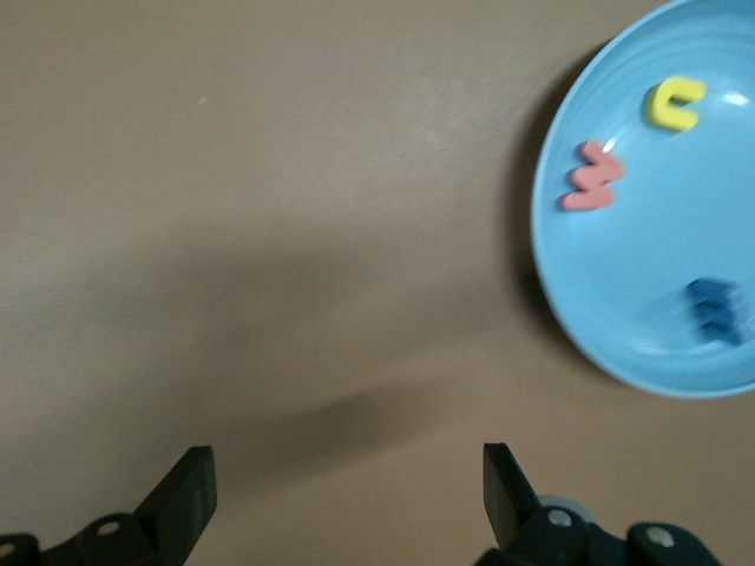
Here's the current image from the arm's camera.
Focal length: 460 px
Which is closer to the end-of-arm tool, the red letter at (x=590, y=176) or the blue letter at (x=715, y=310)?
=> The red letter
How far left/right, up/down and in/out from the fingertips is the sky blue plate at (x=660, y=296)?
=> Right by 6.5 in / up by 1.7 in / forward by 3.4 in
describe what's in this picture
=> A blue plate holding a few colorful letter-shaped pieces sits on a brownish surface, with two black gripper fingers at the bottom edge.
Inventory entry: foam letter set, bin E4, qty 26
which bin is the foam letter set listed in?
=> It's listed in bin E4.
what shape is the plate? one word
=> Round
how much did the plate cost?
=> Can't tell the plate's price from the photo.
